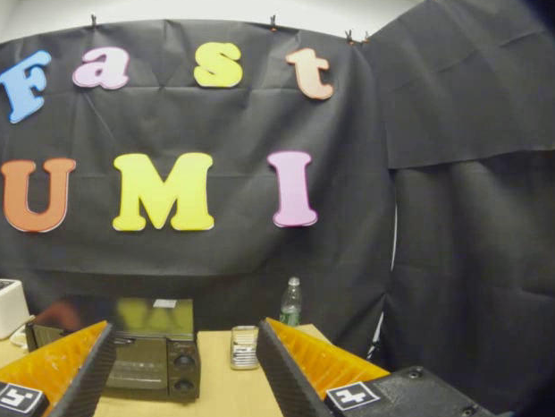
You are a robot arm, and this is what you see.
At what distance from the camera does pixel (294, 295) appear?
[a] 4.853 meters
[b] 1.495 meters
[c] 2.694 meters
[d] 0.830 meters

[d]

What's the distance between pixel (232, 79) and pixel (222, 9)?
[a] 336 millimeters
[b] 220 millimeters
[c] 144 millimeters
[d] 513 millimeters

[d]

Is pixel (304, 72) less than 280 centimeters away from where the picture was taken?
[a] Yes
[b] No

[a]

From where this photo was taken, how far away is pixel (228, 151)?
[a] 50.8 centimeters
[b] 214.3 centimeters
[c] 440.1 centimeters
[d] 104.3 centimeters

[d]

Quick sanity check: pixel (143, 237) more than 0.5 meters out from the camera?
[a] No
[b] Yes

[b]

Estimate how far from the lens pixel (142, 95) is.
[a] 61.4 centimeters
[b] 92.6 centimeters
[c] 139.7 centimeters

[b]

